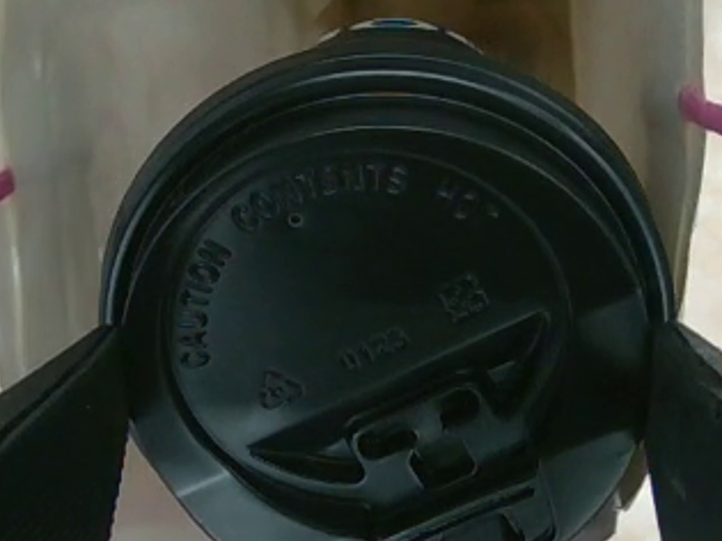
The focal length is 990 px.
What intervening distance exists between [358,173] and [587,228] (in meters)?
0.032

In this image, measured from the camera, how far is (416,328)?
14.3 centimetres

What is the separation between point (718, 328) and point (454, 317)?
0.300 m

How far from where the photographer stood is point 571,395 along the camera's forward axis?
0.472 ft

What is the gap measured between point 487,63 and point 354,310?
0.040m

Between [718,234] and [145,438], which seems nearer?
[145,438]

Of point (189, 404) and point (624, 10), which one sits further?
point (624, 10)

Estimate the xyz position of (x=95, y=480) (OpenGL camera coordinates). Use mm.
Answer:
(-33, -26, -126)

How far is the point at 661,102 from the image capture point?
25.0 centimetres

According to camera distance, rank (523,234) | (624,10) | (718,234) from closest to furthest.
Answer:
(523,234), (624,10), (718,234)

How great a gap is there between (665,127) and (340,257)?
147 millimetres

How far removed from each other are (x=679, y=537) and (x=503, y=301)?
0.039m

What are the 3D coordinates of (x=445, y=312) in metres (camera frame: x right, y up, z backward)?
(0.012, -0.006, -0.142)

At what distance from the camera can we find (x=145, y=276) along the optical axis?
0.466 feet

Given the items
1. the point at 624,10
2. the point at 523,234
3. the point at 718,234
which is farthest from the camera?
the point at 718,234

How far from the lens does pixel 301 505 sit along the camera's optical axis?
0.154m

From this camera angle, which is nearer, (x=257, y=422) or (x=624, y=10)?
(x=257, y=422)

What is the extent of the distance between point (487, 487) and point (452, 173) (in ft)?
0.159

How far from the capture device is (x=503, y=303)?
0.461ft

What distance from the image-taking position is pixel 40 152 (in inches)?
10.19

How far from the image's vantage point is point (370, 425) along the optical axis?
149 millimetres

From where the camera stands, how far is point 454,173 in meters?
0.134

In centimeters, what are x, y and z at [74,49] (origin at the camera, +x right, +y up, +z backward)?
(-7.0, 5.5, -24.3)
